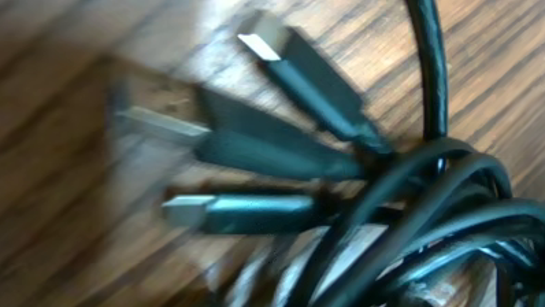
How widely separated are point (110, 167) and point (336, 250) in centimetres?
4.9

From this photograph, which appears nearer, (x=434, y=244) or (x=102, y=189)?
(x=102, y=189)

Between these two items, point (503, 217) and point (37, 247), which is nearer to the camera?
point (37, 247)

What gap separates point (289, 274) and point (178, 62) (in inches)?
2.15

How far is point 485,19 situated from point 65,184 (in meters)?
0.103

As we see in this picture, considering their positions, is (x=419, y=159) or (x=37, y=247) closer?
(x=37, y=247)

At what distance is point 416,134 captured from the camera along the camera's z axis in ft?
0.363

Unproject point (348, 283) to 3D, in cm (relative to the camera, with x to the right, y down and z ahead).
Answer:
(1.6, 2.7, 9.1)

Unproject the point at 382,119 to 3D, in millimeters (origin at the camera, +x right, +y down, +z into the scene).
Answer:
(26, -8, 104)

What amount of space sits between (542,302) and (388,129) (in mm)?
62

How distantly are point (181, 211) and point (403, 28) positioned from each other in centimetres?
6.3

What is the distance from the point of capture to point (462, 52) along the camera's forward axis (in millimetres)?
109

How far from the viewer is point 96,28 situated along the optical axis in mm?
74

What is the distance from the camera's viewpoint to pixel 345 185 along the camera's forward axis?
0.104m

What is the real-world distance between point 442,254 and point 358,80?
0.046m

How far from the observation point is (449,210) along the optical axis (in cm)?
10.2

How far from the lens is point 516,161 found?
13.2 cm

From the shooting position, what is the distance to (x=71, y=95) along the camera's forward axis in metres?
0.076

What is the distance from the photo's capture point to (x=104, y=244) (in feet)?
0.277

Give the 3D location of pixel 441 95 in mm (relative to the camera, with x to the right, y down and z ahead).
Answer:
(42, -15, 108)

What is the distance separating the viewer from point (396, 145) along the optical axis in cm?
10.8
